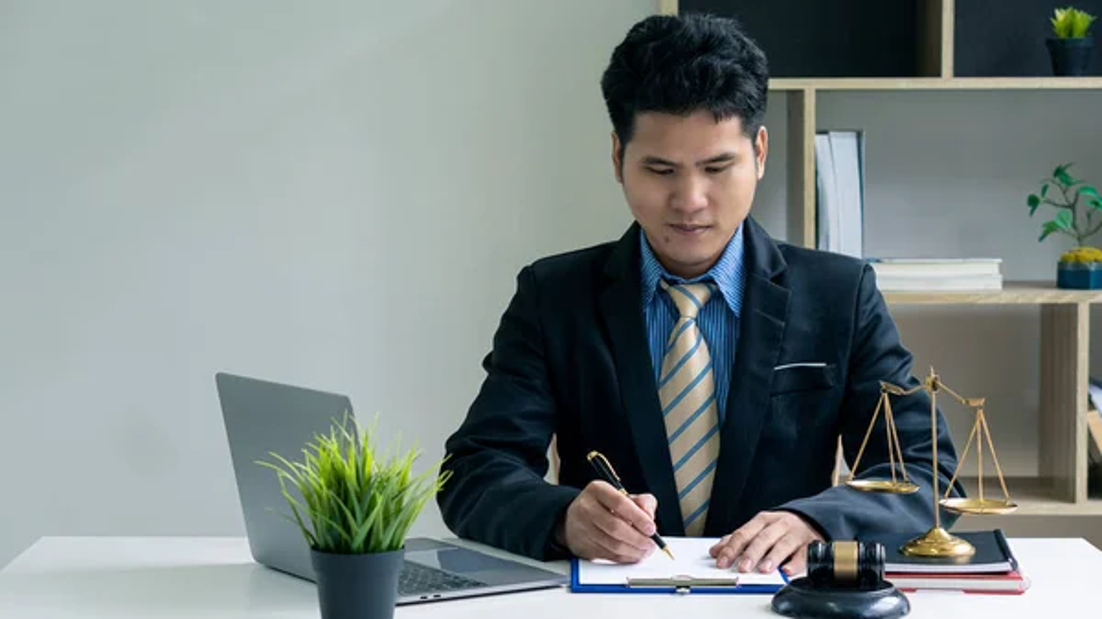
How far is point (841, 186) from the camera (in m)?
3.366
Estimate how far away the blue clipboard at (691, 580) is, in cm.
233.7
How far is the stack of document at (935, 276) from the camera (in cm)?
334.8
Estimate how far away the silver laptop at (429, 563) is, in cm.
240.4
